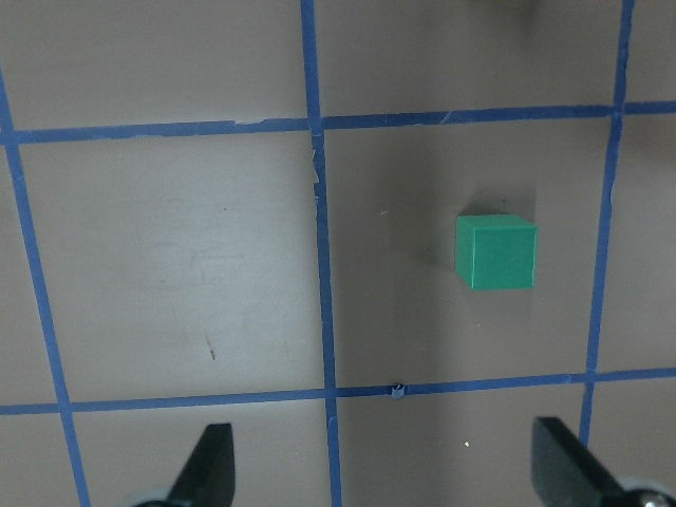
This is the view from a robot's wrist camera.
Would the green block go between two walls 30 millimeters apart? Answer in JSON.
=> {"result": false}
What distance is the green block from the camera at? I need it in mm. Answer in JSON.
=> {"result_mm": 375}
